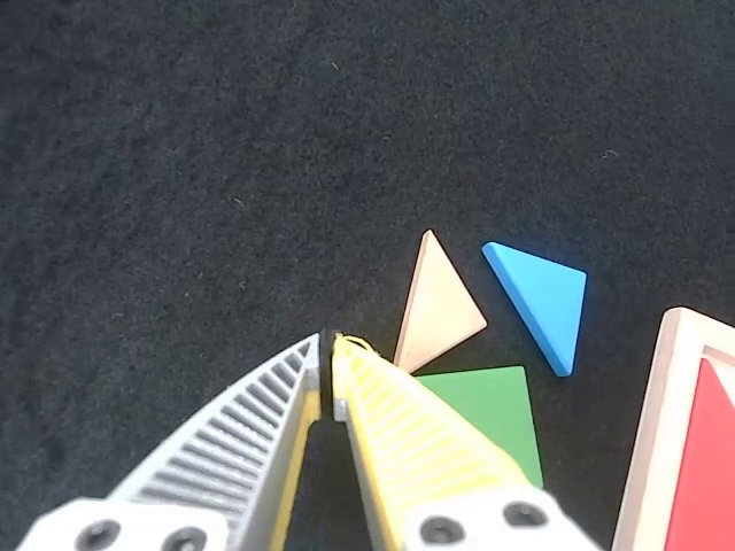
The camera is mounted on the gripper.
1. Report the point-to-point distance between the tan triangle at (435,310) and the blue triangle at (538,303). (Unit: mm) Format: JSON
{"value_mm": 33}
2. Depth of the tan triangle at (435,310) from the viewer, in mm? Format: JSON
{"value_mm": 157}
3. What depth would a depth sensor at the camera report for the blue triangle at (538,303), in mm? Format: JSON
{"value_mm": 163}
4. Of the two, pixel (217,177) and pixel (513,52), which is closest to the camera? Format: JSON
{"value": "pixel (217,177)"}
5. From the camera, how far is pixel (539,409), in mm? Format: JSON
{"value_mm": 163}
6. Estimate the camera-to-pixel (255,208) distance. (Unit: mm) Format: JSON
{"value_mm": 164}
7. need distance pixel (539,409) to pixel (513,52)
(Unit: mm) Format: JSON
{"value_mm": 126}
